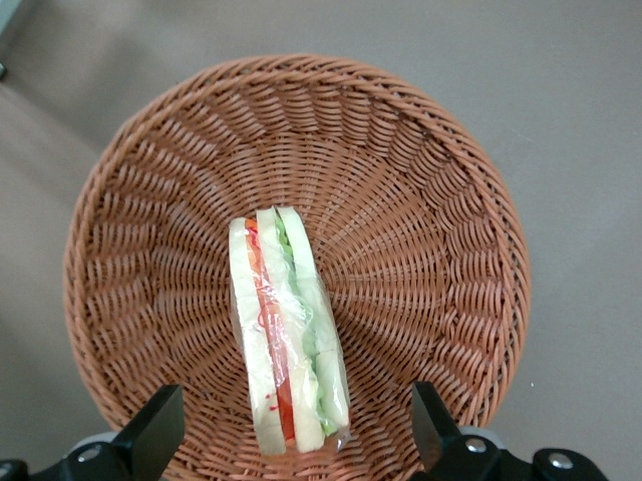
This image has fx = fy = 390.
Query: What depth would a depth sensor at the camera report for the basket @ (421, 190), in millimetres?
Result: Approximately 276 mm
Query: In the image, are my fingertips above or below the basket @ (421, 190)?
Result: Below
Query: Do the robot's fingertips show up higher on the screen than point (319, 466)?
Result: Yes
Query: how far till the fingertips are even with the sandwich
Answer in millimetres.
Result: Approximately 39 mm
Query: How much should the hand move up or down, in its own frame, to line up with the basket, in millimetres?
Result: Up 72 mm
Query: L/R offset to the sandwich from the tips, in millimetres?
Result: Left 7 mm
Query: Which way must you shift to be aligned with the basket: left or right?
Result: Right
